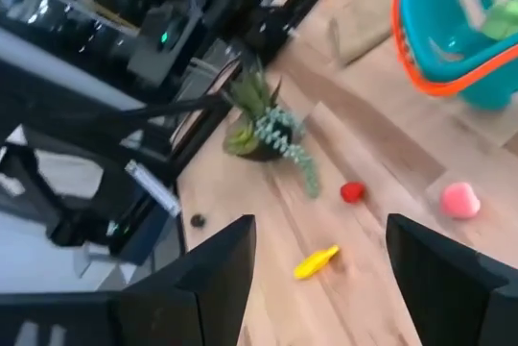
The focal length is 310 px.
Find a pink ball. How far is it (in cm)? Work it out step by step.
Location: (460, 205)
Opposite edges: (460, 182), (460, 218)
Size in pixels = 218 − 182 = 36 px
Actual size ≈ 3.1 cm
Depth = focal length × actual size / size in pixels = 310 × 3.1 / 36 = 26.7 cm
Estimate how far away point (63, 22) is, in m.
2.929
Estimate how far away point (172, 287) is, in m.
0.058
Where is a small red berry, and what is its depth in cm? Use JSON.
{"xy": [352, 190], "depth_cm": 34.9}
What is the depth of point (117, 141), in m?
0.633
